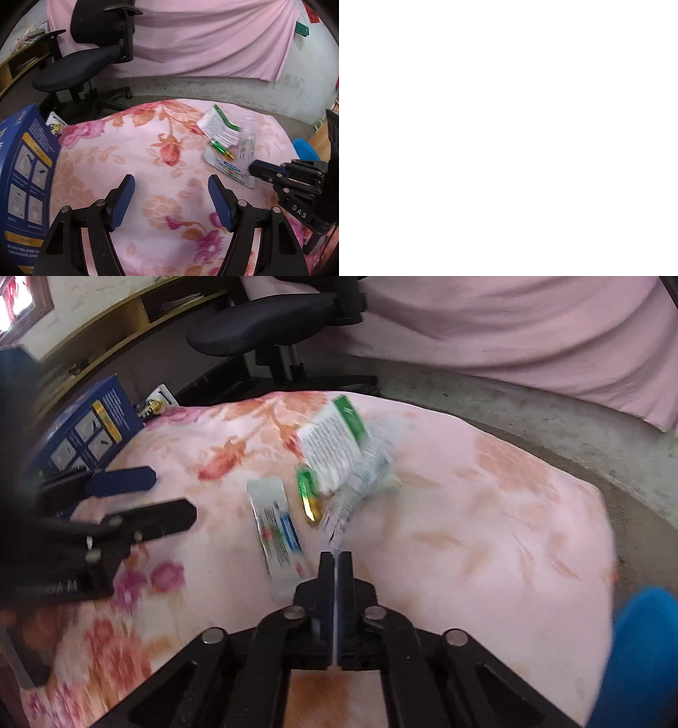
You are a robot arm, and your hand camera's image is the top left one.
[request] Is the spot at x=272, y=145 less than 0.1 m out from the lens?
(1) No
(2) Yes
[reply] (1)
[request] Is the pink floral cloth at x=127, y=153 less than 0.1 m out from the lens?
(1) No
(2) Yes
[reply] (1)
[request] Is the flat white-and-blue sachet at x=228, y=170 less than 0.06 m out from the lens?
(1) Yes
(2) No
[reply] (2)
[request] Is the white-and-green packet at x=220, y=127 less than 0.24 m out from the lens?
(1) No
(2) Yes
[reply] (2)
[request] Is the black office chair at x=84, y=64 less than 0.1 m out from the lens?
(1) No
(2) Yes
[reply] (1)
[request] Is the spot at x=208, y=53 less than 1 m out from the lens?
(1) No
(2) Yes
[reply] (2)
